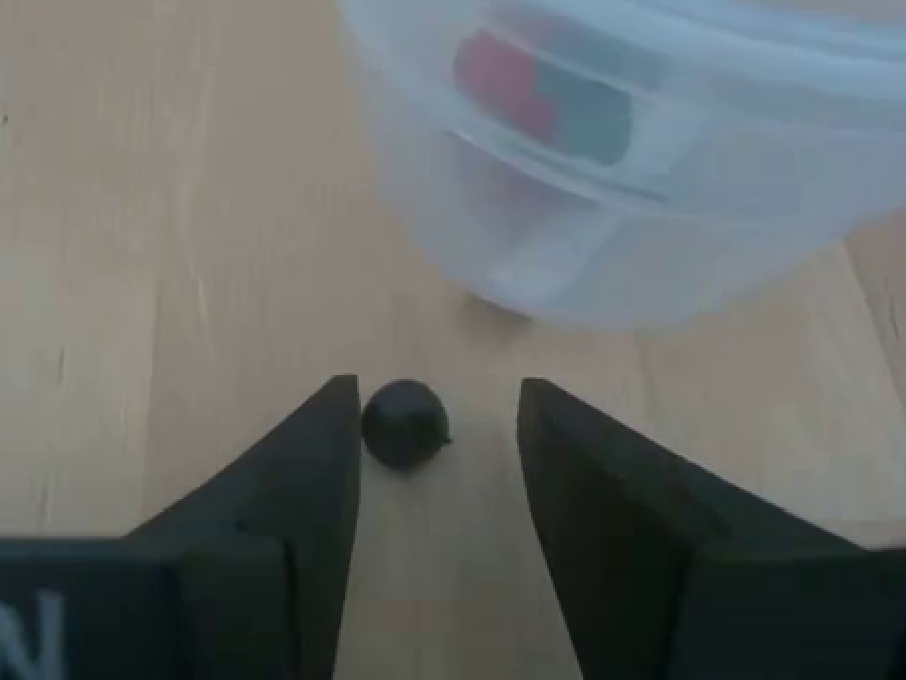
[INFO] the small dark berry width estimate: 1.5 cm
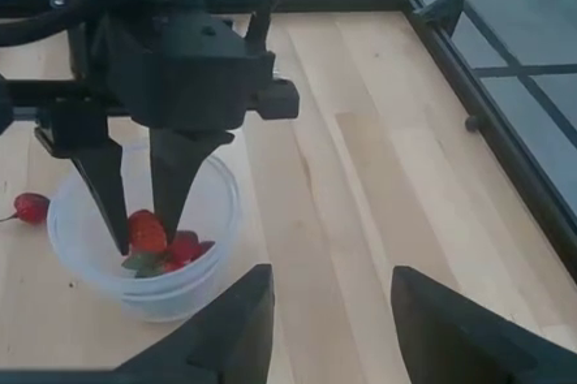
[INFO] the red strawberry seen at (147, 236) width estimate: 2.0 cm
